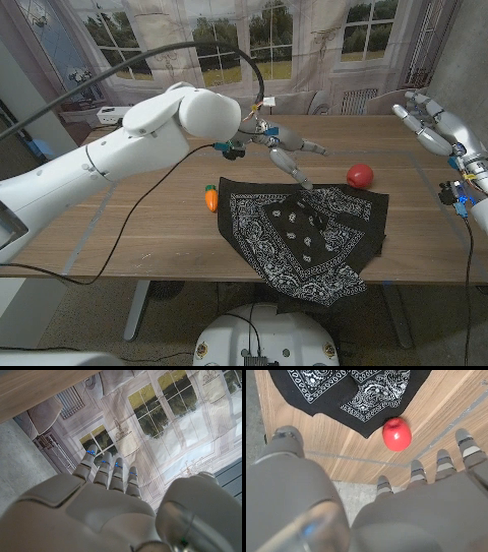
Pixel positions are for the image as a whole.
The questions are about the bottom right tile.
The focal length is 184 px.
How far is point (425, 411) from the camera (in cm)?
47.1
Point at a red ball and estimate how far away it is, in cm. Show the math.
Position in the image: (397, 433)
Edge pixels: (383, 438), (410, 429)
Size in the image = sqrt((410 - 383)^2 + (438 - 429)^2) = 28 px
Real size: about 7.3 cm
Distance = focal length * real size / size in the image = 184 * 7.3 / 28 = 48.0 cm
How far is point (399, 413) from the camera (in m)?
0.461
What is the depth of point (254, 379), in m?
0.902
